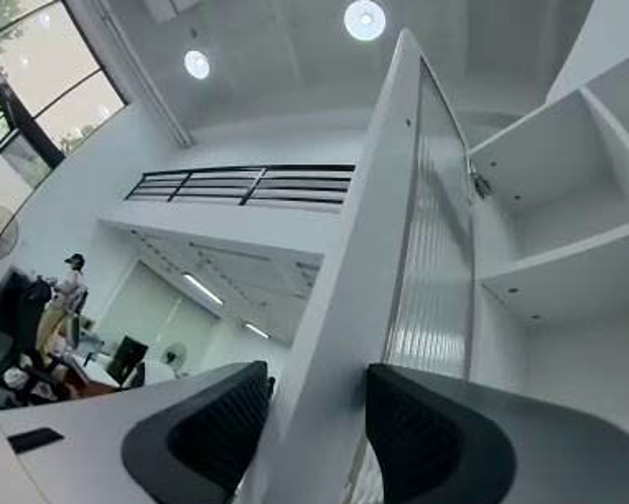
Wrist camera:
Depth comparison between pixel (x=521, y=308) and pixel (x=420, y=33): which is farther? pixel (x=420, y=33)
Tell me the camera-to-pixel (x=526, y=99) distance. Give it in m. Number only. 2.51
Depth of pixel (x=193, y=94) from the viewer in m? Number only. 4.47
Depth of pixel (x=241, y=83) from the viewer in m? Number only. 4.08
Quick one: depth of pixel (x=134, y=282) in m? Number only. 4.70
